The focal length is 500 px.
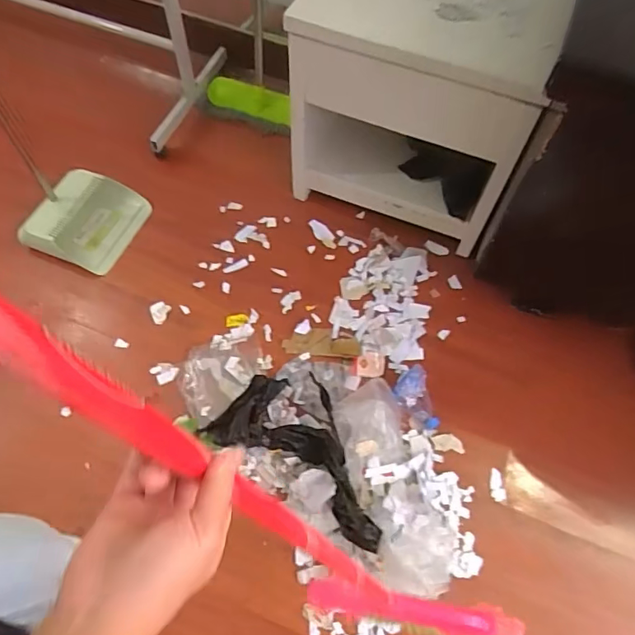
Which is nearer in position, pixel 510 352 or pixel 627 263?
pixel 627 263

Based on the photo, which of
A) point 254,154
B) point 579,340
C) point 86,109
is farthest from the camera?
point 254,154

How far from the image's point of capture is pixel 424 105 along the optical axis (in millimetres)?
1057

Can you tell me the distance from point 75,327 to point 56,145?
507 millimetres

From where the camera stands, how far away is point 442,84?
995 millimetres

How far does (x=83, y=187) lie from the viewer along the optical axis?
1.37 metres

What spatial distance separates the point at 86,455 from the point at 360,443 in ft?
2.01

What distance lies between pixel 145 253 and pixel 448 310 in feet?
2.77

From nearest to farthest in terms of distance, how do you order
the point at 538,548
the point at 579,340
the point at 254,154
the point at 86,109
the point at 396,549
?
1. the point at 396,549
2. the point at 538,548
3. the point at 579,340
4. the point at 86,109
5. the point at 254,154

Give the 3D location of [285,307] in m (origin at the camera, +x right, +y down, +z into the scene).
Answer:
(-0.082, -0.027, 1.307)

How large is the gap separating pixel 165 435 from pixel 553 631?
1061mm

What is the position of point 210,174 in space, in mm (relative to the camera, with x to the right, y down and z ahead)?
(-322, -434, 1521)

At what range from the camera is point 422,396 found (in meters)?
1.19

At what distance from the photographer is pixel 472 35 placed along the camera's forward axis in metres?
1.03

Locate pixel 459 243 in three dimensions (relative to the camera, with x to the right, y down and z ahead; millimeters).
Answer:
(386, -201, 1345)

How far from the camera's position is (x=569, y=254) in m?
1.16

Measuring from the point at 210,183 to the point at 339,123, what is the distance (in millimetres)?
422

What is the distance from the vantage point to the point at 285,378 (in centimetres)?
119.0

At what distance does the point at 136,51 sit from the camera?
1.74 metres

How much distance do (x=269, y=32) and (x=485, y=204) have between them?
93.5 cm

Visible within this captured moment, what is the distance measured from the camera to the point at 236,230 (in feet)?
4.66

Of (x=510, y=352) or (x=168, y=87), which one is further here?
(x=168, y=87)

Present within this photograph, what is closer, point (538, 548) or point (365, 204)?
point (538, 548)
